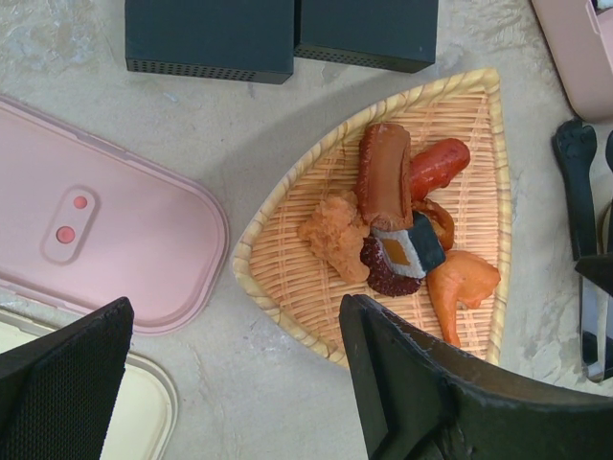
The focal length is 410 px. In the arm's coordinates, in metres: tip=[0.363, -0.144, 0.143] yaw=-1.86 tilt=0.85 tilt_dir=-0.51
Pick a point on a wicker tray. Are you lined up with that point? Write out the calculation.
Wicker tray: at (504, 240)
Spot straight below the gripper: (204, 266)
Gap right in the image: about 0.222 m
Gap up in the image: about 0.017 m
Image right, in the arm's axes = (cos(yaw), sin(yaw)) = (cos(-1.86), sin(-1.86)) = (-0.285, -0.958)
Image up, in the arm's axes = (-sin(yaw), cos(yaw)) = (0.958, -0.285)
Move = gap right * image right + gap up * image up = 0.222 * (-0.285, -0.958) + 0.017 * (0.958, -0.285) = (-0.047, -0.218) m
Goal = tip + move = (0.363, -0.144) + (-0.047, -0.218) = (0.316, -0.362) m
Length of the move = sqrt((-0.047)^2 + (-0.218)^2) = 0.223 m
Lined up (within 0.02 m)? 0.223 >= 0.02, so no
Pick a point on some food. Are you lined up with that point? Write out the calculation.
Food: at (388, 225)
Spot straight below the gripper: (204, 266)
Gap right in the image: about 0.099 m
Gap up in the image: about 0.027 m
Image right, in the arm's axes = (cos(yaw), sin(yaw)) = (cos(-1.86), sin(-1.86)) = (-0.285, -0.958)
Image up, in the arm's axes = (-sin(yaw), cos(yaw)) = (0.958, -0.285)
Move = gap right * image right + gap up * image up = 0.099 * (-0.285, -0.958) + 0.027 * (0.958, -0.285) = (-0.002, -0.103) m
Goal = tip + move = (0.363, -0.144) + (-0.002, -0.103) = (0.361, -0.247) m
Length of the move = sqrt((-0.002)^2 + (-0.103)^2) = 0.103 m
Lined up (within 0.02 m)? 0.103 >= 0.02, so no
